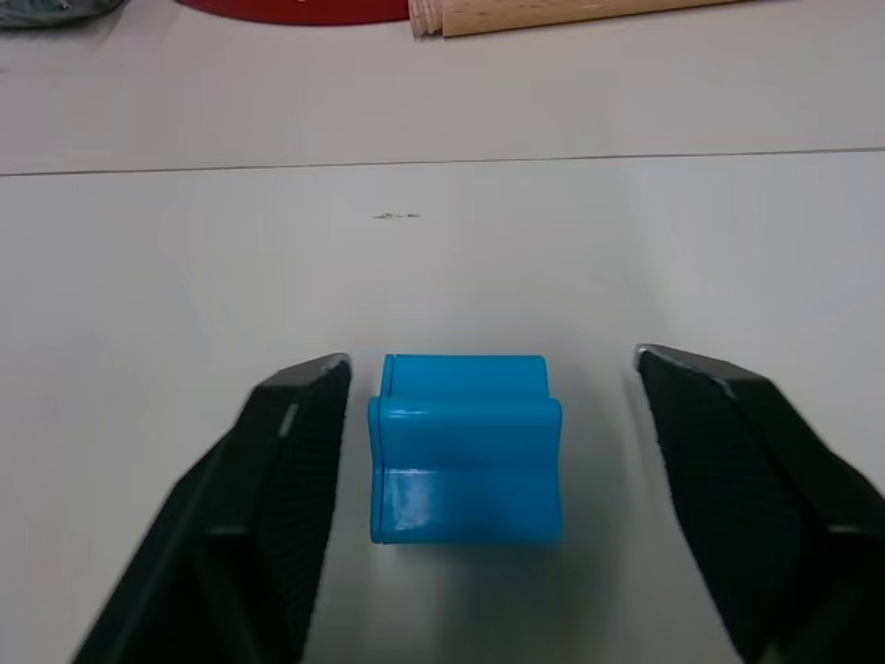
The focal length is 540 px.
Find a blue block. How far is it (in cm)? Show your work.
Position in the image: (465, 428)
Opposite edges: (465, 356), (465, 542)
Apparent size = 542 - 356 = 186 px
Physical size ≈ 3.1 cm
Distance = focal length × physical size / apparent size = 540 × 3.1 / 186 = 9.0 cm
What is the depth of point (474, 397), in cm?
8.9
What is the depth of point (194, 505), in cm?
6.3
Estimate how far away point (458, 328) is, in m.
0.125
